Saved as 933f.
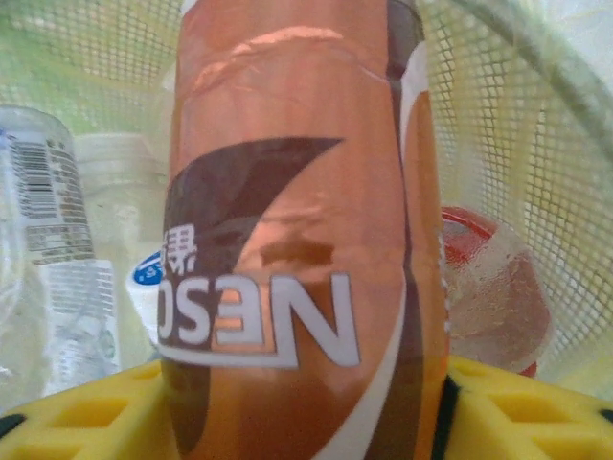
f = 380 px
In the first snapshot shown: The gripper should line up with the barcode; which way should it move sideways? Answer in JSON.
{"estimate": "left"}
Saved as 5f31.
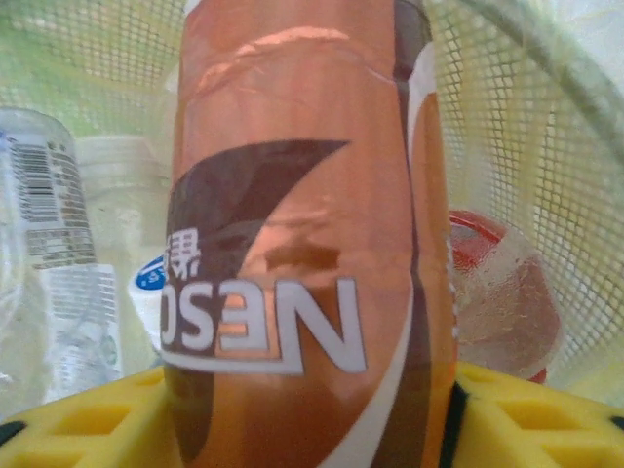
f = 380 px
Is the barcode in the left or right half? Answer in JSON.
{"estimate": "left"}
